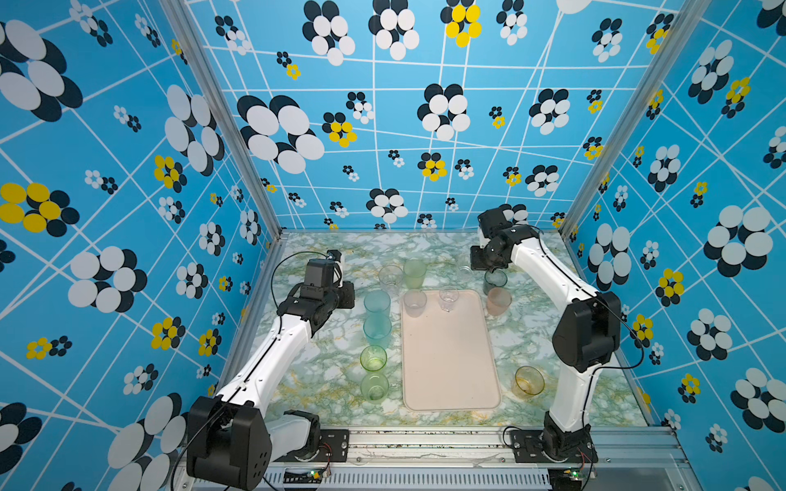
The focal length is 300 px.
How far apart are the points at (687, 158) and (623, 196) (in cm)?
21.6
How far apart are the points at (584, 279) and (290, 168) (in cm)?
115.0
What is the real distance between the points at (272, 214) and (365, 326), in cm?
64.9
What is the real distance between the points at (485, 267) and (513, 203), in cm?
46.2
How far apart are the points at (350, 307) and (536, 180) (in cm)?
81.4
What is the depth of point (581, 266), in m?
1.17
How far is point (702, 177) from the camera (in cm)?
70.4
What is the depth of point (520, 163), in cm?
103.3
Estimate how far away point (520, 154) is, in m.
1.01
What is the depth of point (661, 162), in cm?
80.8
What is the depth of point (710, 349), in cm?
68.1
